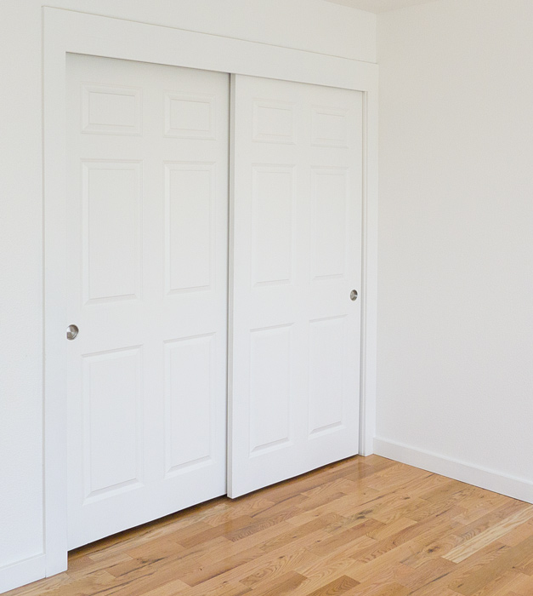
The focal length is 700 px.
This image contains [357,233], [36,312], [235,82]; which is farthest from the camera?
[357,233]

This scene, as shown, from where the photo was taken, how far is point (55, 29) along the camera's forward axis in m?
2.40

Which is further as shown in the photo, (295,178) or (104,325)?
(295,178)

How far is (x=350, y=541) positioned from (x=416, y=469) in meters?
0.88

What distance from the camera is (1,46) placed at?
2287mm

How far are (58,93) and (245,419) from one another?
163 cm

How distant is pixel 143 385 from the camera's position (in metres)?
2.86

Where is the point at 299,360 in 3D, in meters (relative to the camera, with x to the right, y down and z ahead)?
(0.16, 0.31, 3.44)

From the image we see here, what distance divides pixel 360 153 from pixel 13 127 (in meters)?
1.87

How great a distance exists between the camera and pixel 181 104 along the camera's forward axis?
114 inches

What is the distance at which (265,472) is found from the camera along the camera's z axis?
334 cm

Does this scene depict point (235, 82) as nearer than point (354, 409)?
Yes

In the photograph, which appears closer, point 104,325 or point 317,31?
point 104,325

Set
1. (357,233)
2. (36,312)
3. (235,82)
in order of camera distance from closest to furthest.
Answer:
1. (36,312)
2. (235,82)
3. (357,233)

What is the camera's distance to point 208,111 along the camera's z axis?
299 cm

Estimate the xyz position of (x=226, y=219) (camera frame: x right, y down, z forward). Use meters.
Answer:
(-0.18, -0.35, 3.11)

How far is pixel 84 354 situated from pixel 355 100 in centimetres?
191

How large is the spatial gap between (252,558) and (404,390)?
1.37 m

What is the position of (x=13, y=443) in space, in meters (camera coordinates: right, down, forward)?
(-0.89, 0.51, 2.43)

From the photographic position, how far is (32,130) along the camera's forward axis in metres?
2.39

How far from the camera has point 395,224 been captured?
3.63 meters

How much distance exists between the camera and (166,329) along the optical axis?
2920 millimetres

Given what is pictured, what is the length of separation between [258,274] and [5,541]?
1.52m
